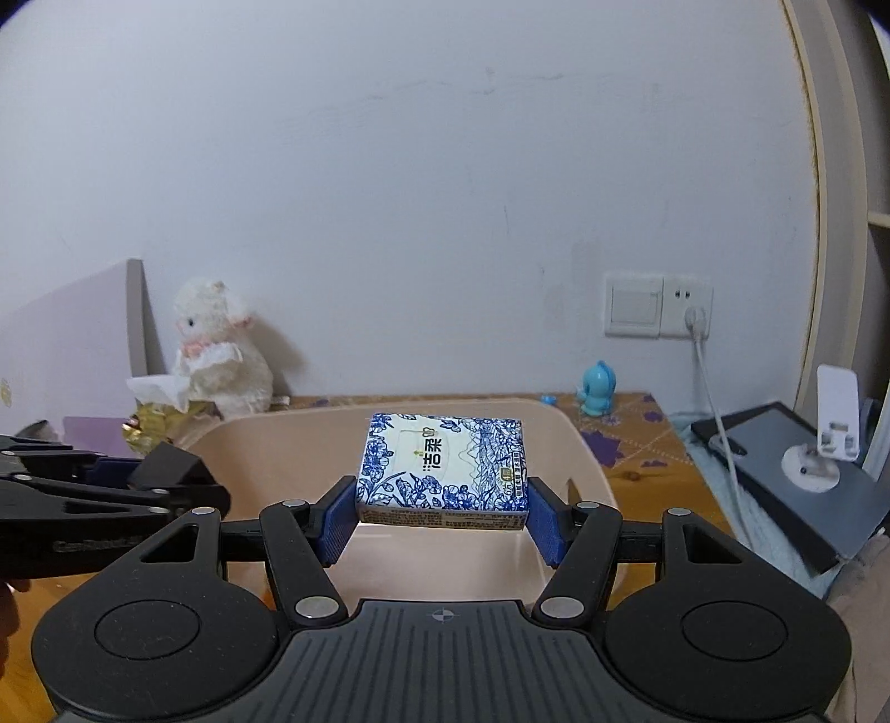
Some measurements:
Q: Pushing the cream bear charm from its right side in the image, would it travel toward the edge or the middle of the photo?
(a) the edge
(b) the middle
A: (a)
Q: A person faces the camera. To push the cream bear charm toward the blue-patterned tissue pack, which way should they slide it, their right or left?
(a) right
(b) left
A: (b)
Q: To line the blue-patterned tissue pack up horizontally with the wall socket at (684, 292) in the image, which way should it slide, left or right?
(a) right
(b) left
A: (a)
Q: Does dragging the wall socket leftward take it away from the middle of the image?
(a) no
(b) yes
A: (a)
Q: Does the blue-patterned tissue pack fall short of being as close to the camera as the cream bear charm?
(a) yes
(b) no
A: (b)
